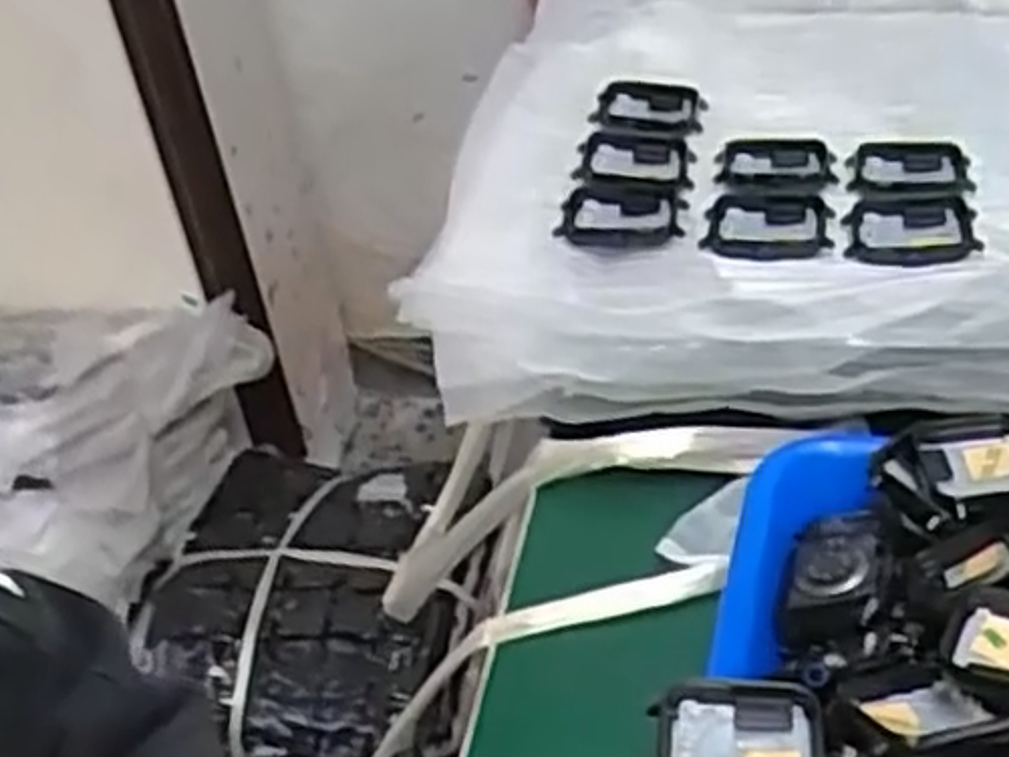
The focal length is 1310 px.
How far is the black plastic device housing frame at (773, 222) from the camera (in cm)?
50.3
